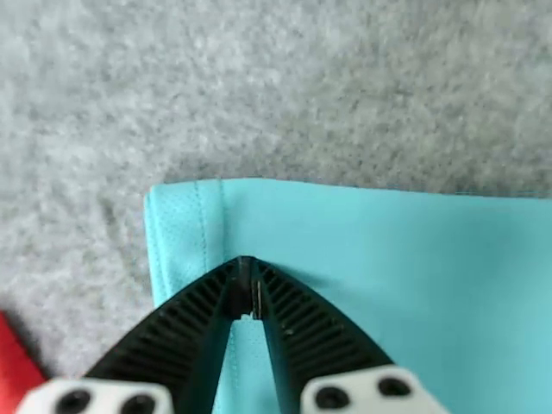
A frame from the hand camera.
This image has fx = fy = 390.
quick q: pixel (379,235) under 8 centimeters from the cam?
no
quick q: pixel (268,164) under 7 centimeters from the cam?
no
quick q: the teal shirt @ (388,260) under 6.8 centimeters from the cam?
no
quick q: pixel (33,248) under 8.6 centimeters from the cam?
no
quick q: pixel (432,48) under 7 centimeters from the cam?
no
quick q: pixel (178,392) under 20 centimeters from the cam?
yes
